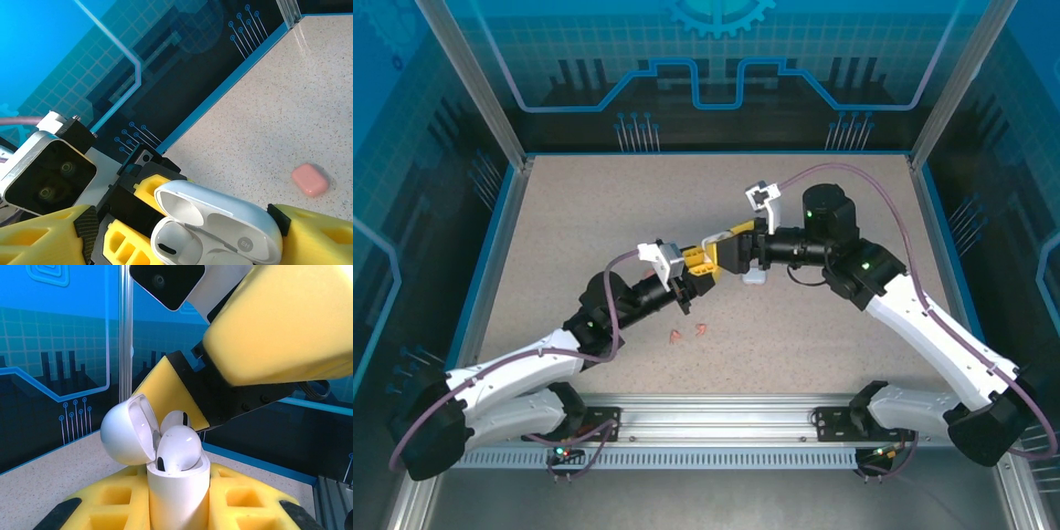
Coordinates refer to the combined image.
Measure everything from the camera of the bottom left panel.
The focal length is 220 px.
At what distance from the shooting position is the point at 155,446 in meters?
0.07

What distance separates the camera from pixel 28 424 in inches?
23.64

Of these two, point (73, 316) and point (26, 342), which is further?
point (73, 316)

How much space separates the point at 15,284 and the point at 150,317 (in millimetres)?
401

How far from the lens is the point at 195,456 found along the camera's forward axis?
0.07 m

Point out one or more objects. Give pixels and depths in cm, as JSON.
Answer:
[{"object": "glossy white plastic charging case", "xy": [177, 500], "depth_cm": 6.2}]

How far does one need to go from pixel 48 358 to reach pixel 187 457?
0.67 metres

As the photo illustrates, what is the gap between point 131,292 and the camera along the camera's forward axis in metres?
0.79

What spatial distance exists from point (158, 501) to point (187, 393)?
0.289 feet

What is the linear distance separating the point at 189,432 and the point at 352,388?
656 mm

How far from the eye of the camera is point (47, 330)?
1.947 ft

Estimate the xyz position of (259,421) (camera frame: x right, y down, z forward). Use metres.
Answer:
(0.262, 0.075, 0.681)

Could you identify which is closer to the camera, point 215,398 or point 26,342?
point 215,398

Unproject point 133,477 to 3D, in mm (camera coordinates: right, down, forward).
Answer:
(-15, 27, 72)

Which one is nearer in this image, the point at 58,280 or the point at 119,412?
the point at 119,412

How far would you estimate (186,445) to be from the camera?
6.7 cm

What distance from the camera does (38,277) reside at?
0.55 metres

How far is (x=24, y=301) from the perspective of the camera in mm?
531
